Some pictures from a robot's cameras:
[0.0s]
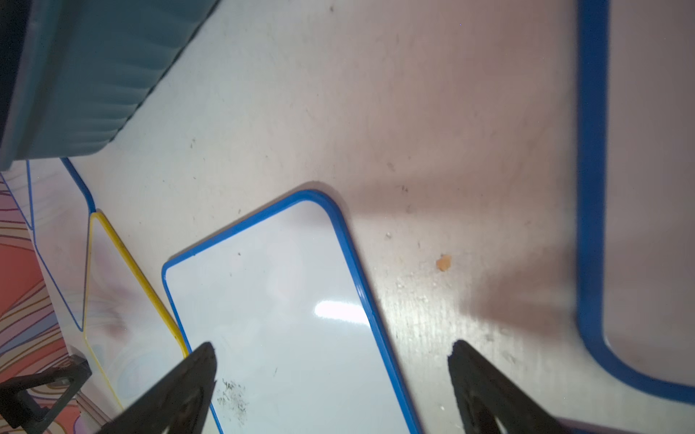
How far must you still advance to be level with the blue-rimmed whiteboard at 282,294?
about 67 mm
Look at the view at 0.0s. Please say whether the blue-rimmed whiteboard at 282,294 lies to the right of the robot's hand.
no
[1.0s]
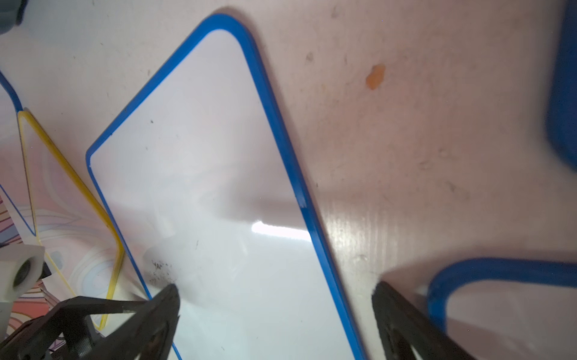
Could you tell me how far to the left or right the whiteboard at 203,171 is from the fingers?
51 mm to the left
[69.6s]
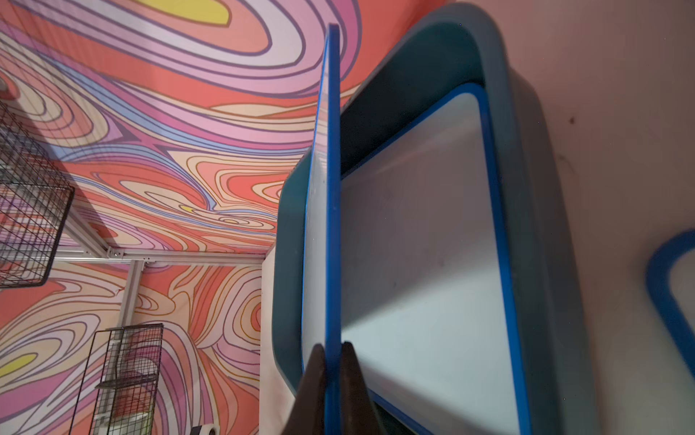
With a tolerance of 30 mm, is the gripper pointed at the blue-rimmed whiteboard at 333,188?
no
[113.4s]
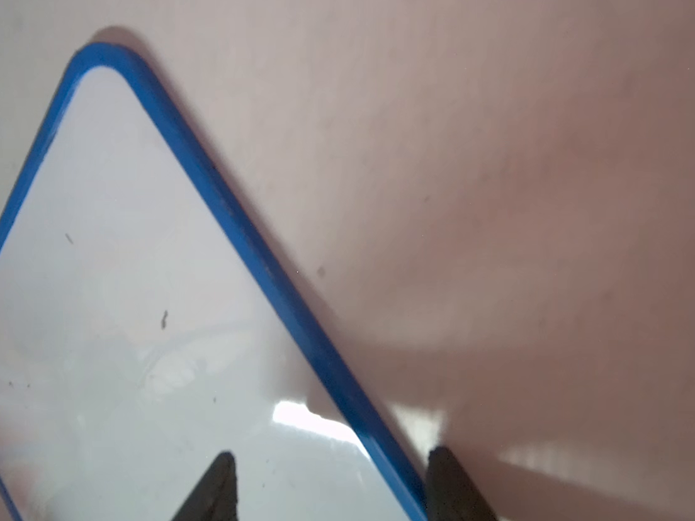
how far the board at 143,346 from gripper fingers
about 78 mm
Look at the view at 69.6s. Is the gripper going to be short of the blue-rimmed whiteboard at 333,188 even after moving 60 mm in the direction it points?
no
